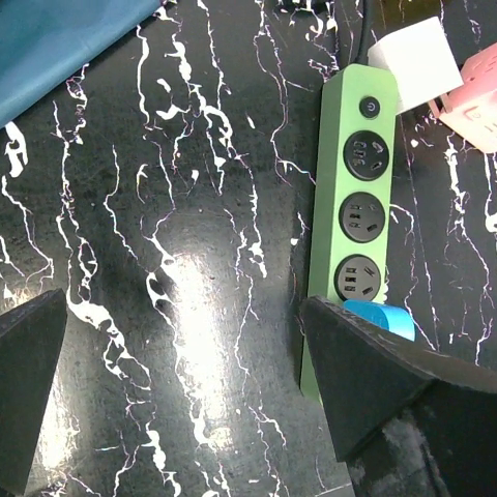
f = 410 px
To bring the green power strip to the middle of the view, should the image content be dragged right or left?
A) left
B) right
A)
If motion from the pink adapter's position to the green power strip's position continued one more equal step, would it end up to the left or right of the green power strip?
A) right
B) left
B)
To push the pink adapter away from the gripper, which side of it should your hand go on, left or right, as seen from the camera?
A) right
B) left
B)
Compared with the blue plug block at column 391, row 318, does the green power strip have more room between it and the photo's bottom edge?
A) no
B) yes
B)
